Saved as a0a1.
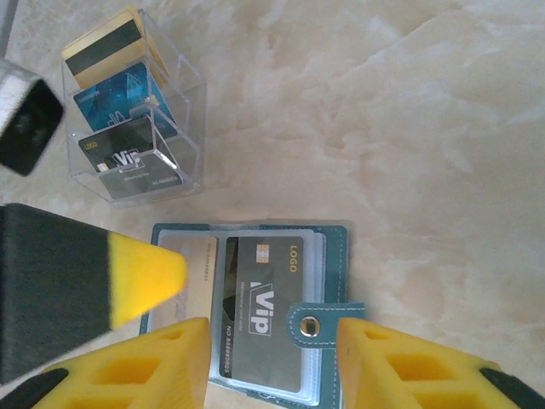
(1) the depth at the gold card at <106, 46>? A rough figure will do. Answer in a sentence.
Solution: The image puts the gold card at <106, 46> at a depth of 249 millimeters.
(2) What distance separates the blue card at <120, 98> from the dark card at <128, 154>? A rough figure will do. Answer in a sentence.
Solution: The distance from the blue card at <120, 98> to the dark card at <128, 154> is 42 millimeters.
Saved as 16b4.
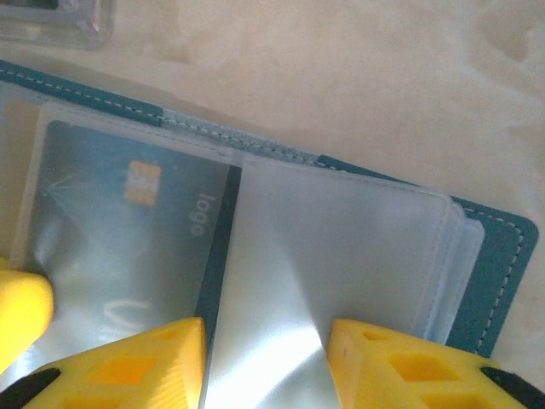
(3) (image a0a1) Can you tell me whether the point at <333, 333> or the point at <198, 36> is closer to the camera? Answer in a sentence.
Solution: Looking at the point at <333, 333> and the point at <198, 36>, what sits nearer the lens is the point at <333, 333>.
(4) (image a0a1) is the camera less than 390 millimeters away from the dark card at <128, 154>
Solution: yes
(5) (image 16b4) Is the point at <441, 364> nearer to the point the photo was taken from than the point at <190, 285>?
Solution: yes
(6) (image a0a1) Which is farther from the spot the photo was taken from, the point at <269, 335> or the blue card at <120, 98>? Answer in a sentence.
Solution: Of the point at <269, 335> and the blue card at <120, 98>, the one farther from the camera is the blue card at <120, 98>.
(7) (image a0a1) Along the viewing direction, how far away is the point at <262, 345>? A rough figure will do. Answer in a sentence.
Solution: The depth of the point at <262, 345> is 195 millimeters.
